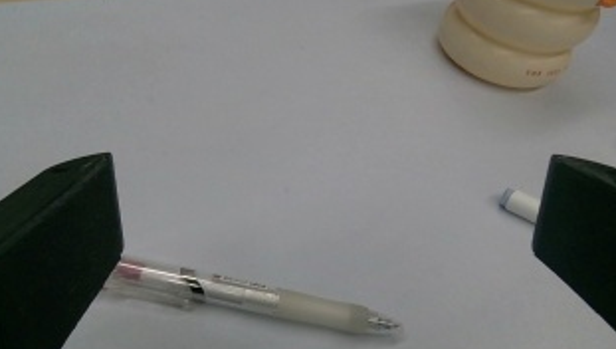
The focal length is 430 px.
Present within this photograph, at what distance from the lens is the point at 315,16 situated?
1.166 feet

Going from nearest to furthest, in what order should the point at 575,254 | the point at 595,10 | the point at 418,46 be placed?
the point at 575,254 < the point at 595,10 < the point at 418,46

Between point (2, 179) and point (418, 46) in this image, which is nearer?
point (2, 179)

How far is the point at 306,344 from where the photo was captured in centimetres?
17.6

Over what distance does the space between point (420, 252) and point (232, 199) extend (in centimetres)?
9.8

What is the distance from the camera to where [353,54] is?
328mm

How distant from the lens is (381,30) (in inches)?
14.07

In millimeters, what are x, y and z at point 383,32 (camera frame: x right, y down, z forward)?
(63, -118, 356)

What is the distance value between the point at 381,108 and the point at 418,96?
0.035 m

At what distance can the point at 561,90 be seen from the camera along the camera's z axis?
0.341 meters

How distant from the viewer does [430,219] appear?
23.2 cm

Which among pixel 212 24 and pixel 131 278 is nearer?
pixel 131 278

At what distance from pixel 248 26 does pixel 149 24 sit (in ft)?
0.241

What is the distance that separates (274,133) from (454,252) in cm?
11.9

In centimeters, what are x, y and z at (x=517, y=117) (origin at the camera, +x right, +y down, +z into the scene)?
(15.0, -4.0, 30.7)

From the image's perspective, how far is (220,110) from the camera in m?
0.261

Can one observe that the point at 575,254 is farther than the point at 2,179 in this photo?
No

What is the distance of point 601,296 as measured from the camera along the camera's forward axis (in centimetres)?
8.0

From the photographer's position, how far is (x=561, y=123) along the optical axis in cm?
31.1

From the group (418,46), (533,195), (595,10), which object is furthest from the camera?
(418,46)

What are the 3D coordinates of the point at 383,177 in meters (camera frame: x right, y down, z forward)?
(0.043, 0.002, 0.246)

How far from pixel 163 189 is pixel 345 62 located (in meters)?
0.171

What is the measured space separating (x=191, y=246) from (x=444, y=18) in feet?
0.856
